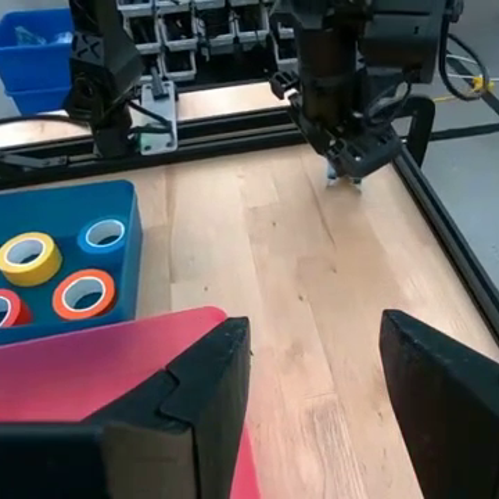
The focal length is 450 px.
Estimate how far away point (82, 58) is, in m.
0.496
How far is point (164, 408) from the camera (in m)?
0.061
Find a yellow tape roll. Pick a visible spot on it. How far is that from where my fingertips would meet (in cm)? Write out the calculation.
Where the fingertips would meet: pixel (313, 328), depth ≈ 10.9 cm
Yellow tape roll: pixel (27, 258), depth ≈ 49.8 cm
Ahead = object depth - fingertip depth = 49.8 - 10.9 = 38.9 cm
Right of the fingertips ≈ -28.3 cm
Down from the fingertips ≈ -1.1 cm
Distance = √(ahead² + right² + down²) = √(38.9² + (-28.3)² + (-1.1)²) = 48.1 cm
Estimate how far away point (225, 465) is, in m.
0.077
